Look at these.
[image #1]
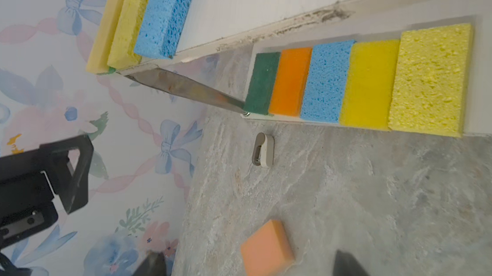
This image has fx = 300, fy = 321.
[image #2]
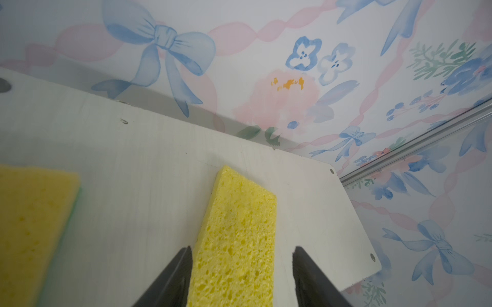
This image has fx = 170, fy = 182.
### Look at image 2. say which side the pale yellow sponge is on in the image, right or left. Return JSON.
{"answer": "left"}

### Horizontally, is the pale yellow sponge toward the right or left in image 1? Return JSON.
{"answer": "right"}

